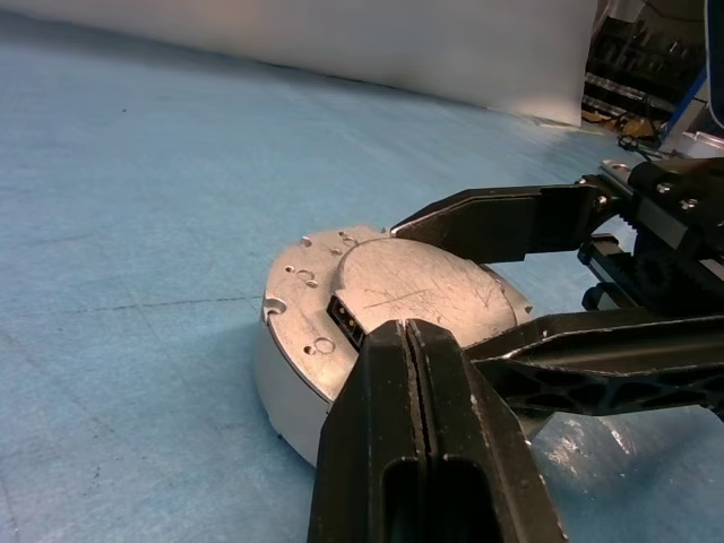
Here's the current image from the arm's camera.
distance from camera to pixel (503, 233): 6.3 in
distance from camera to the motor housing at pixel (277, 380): 4.4 in
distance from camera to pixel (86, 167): 8.7 in
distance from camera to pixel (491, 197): 6.0 in
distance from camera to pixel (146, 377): 5.2 in
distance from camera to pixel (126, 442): 4.5 in
